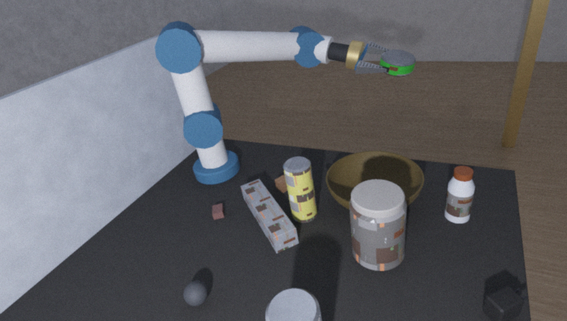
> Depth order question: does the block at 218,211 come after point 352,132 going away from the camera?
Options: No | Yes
No
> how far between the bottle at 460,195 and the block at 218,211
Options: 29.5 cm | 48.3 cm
48.3 cm
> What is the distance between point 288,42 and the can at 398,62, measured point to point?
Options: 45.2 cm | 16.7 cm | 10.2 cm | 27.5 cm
27.5 cm
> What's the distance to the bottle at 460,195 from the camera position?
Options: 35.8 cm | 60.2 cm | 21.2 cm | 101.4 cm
60.2 cm
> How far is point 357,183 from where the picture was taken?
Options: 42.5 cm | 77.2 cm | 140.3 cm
77.2 cm
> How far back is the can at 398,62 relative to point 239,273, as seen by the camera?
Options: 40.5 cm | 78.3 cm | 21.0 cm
21.0 cm
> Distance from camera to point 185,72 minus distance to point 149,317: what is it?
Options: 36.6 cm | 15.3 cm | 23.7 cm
15.3 cm
